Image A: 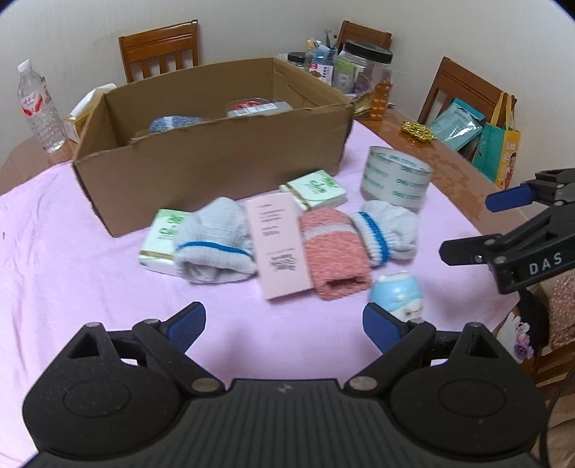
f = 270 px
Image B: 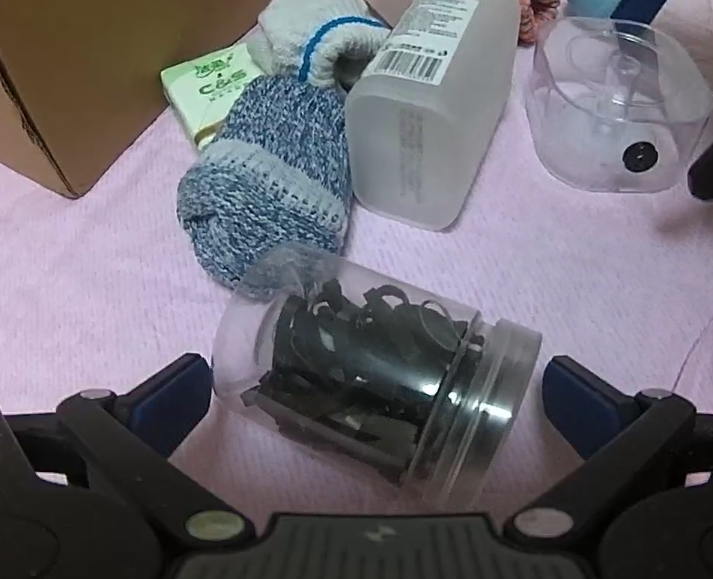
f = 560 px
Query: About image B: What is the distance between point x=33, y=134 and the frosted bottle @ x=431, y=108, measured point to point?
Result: Around 14.9 cm.
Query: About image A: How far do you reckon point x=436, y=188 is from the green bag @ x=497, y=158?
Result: Around 56.7 cm.
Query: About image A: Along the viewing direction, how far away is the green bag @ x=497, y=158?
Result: Around 61.3 cm.
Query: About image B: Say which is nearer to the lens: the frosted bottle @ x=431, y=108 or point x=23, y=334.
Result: The frosted bottle @ x=431, y=108.
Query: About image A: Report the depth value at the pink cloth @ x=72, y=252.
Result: Around 23.1 cm.
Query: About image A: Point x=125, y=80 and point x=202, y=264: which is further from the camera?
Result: Point x=125, y=80.
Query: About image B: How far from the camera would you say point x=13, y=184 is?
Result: Around 22.7 cm.
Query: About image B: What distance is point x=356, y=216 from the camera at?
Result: Around 20.4 cm.
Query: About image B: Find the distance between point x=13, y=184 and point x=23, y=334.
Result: Around 8.7 cm.
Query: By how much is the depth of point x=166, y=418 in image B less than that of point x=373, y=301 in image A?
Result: 8.3 cm.
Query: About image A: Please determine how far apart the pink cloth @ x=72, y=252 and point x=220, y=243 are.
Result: Around 19.0 cm.
